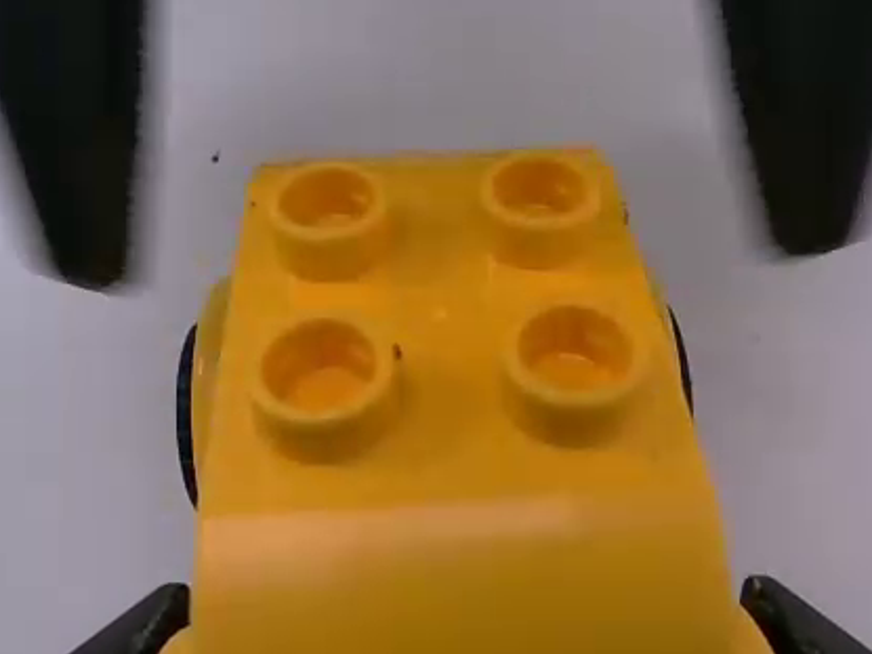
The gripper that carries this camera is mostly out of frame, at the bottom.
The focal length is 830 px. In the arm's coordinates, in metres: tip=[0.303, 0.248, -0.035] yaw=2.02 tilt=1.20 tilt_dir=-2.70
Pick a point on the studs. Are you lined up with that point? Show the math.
Studs: at (326, 369)
Spot straight below the gripper: (470, 629)
Offset right in the image ≈ -0.011 m
Offset up in the image ≈ -0.001 m
Image right, in the arm's axes = (cos(yaw), sin(yaw)) = (cos(2.02), sin(2.02)) = (-0.434, 0.901)
Image up, in the arm's axes = (-sin(yaw), cos(yaw)) = (-0.901, -0.434)
Move = offset right · image right + offset up · image up = -0.011 · (-0.434, 0.901) + (-0.001) · (-0.901, -0.434) = (0.006, -0.009) m
New position = tip + move = (0.303, 0.248) + (0.006, -0.009) = (0.309, 0.239) m
Length of the move = √(0.006² + (-0.009)²) = 0.011 m
Lined up (within 0.02 m)? 0.011 < 0.02, so yes
